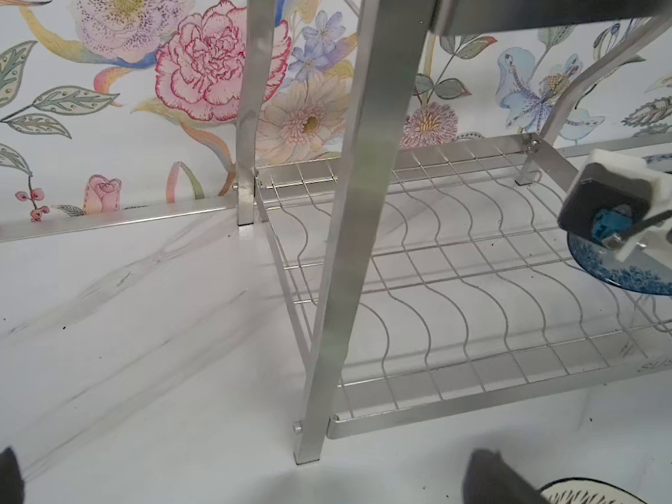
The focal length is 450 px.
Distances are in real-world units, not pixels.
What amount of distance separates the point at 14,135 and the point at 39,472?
33.3cm

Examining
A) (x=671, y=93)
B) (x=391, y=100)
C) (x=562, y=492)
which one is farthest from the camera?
(x=671, y=93)

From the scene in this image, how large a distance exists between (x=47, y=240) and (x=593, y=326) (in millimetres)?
602

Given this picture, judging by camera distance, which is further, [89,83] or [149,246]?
[149,246]

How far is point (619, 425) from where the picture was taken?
0.459m

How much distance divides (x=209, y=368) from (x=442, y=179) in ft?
1.299

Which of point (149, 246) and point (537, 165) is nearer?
point (149, 246)

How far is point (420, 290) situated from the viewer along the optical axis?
518mm

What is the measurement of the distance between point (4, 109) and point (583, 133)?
0.814m

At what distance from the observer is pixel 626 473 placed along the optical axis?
0.433 metres

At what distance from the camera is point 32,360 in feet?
1.277

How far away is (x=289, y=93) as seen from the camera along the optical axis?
544 mm

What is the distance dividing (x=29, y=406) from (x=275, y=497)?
0.230 metres

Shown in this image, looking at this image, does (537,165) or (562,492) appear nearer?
(562,492)

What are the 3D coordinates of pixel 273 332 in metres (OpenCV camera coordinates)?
(-0.067, 0.075, 0.457)

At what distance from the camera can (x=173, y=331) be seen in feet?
1.435

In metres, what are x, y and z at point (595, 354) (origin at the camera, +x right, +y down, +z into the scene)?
(0.241, 0.089, 0.501)

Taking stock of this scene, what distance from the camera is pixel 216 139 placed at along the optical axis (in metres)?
0.545

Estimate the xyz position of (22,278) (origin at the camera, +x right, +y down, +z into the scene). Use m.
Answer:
(-0.348, 0.029, 0.442)

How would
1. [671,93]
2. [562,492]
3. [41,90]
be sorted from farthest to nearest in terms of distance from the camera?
[671,93] → [41,90] → [562,492]

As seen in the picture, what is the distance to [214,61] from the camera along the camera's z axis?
480 mm

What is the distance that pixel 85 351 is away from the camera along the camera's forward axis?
40.6cm

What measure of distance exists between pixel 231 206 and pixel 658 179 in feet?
1.412
